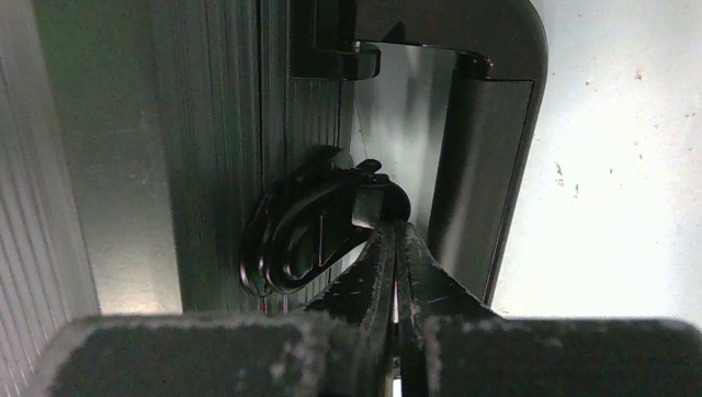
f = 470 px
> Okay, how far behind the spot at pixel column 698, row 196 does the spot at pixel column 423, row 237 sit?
Approx. 4.6cm
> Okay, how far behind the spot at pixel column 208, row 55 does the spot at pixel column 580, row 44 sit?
Approx. 4.0cm
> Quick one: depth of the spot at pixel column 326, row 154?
Approx. 14.1cm
